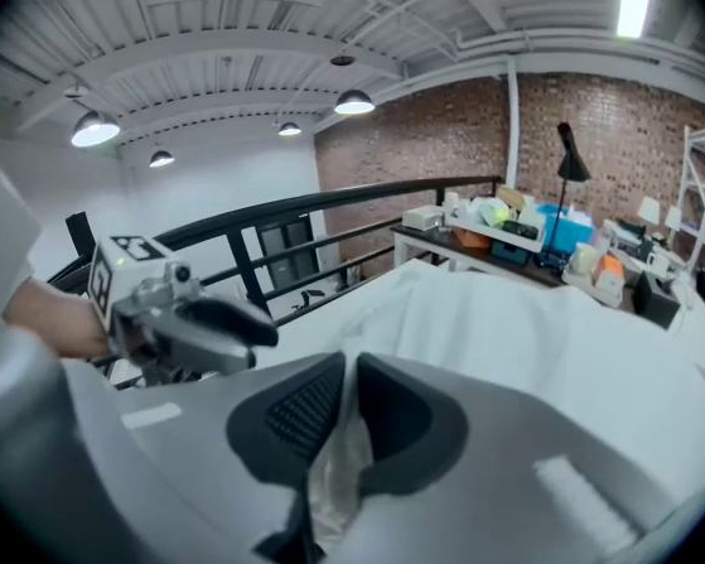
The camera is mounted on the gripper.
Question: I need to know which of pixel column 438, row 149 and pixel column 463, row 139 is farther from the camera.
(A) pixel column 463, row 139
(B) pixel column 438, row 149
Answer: B

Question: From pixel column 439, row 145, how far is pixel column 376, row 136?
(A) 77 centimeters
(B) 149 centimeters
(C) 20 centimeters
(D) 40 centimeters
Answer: B

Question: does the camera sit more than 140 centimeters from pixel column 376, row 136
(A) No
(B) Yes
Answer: B

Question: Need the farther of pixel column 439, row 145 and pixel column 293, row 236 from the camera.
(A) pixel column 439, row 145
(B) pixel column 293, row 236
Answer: B

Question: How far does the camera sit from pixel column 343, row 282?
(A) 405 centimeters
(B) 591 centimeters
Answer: B

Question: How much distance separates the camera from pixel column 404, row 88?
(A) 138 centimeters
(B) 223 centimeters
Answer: B

